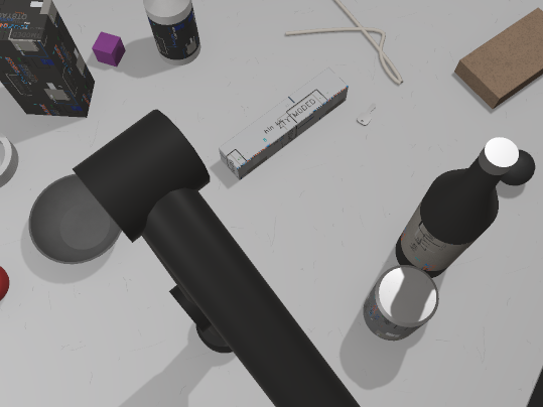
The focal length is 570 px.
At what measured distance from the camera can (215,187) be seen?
2.731ft

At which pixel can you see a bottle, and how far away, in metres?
(455, 211), 0.587 metres

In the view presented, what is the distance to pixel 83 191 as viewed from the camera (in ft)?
2.682

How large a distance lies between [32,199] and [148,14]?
318 mm

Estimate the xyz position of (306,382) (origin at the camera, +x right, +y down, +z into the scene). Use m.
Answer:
(0.021, 0.105, 0.331)

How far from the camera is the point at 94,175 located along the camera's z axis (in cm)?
31.0

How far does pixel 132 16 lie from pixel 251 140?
1.084 ft

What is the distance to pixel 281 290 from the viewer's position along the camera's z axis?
0.773 meters

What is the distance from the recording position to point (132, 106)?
887 mm

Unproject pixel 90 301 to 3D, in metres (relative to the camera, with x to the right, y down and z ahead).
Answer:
(-0.248, 0.135, 0.771)

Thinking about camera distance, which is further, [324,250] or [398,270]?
[324,250]

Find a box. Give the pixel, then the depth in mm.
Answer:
(515,57), 872 mm

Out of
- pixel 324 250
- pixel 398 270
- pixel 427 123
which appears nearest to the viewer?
pixel 398 270

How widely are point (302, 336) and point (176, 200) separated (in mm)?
112

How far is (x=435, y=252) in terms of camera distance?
2.207ft

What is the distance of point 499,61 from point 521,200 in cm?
21.7

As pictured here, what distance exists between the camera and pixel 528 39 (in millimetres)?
884

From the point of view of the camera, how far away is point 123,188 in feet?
1.017

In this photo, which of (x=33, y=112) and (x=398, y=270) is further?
(x=33, y=112)
